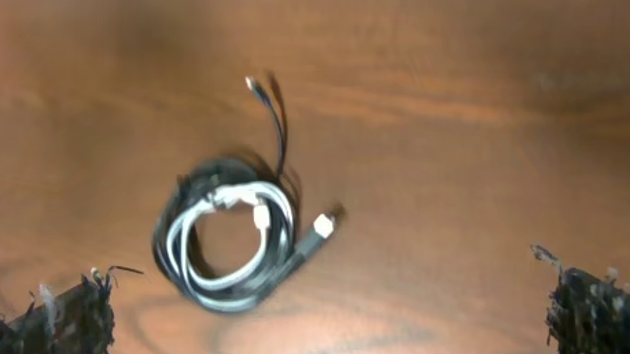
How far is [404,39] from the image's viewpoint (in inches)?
16.88

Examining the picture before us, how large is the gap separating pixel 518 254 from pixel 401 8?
254 millimetres

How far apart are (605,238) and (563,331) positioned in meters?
0.315

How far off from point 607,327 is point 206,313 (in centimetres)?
40.3

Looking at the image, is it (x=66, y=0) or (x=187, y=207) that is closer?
(x=187, y=207)

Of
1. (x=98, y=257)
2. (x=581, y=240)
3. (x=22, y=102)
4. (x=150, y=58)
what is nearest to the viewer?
(x=581, y=240)

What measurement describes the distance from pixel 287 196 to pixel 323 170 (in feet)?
0.140

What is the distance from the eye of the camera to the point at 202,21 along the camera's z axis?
1.657 feet

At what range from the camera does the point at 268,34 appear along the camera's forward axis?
0.475 metres

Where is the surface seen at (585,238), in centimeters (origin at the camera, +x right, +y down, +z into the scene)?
(21.3, 4.8, 35.1)

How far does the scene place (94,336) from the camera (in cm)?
9.7

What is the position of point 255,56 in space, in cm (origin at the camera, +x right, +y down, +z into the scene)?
(-6.3, -12.9, 47.4)

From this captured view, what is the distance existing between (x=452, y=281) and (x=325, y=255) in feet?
0.365

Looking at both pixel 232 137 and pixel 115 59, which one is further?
pixel 115 59

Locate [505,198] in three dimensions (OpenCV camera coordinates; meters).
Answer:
(0.160, 0.018, 0.374)

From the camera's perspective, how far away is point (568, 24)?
0.385 meters

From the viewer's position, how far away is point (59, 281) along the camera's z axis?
49.1cm

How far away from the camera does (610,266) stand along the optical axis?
1.122ft

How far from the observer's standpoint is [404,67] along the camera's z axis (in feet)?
1.386

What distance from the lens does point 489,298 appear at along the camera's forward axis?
0.363 m

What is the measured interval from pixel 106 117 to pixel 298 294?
30.8 cm

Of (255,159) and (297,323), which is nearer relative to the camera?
(297,323)

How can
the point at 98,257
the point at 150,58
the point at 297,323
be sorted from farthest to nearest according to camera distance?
1. the point at 150,58
2. the point at 98,257
3. the point at 297,323
